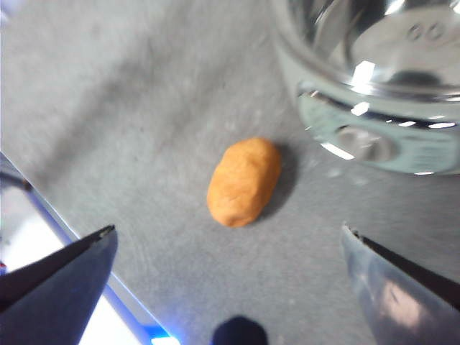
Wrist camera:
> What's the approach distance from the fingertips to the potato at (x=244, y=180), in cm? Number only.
16.1
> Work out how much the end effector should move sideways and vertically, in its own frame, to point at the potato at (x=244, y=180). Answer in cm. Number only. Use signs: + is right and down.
0.7, 4.0
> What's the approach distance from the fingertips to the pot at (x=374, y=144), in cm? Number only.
10.1
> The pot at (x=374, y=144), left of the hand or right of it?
right
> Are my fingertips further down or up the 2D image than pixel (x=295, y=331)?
Up
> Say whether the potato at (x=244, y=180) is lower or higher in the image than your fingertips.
Higher
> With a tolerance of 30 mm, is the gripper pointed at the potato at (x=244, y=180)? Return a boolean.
False
